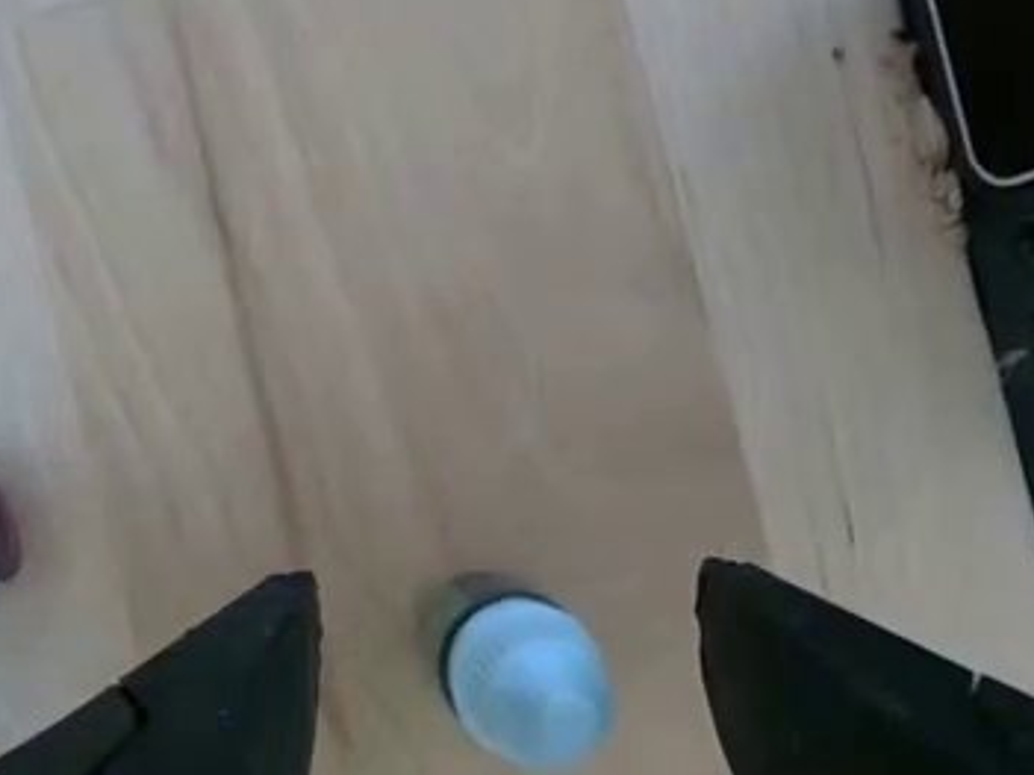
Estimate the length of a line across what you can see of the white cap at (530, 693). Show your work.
Real size ≈ 1.8 cm
Endpoints: (500, 603), (556, 770)
Apparent size = √((556 − 500)² + (770 − 603)²) = 176 px
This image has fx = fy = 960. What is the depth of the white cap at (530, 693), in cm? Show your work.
Distance from the camera = focal length × real size ÷ apparent size = 960 × 1.8 ÷ 176 = 9.8 cm
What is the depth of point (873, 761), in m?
0.073
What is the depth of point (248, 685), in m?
0.076
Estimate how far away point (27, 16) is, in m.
0.135
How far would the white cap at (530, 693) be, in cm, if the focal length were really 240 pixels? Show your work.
Distance from the camera = focal length × real size ÷ apparent size = 240 × 1.8 ÷ 176 = 2.5 cm
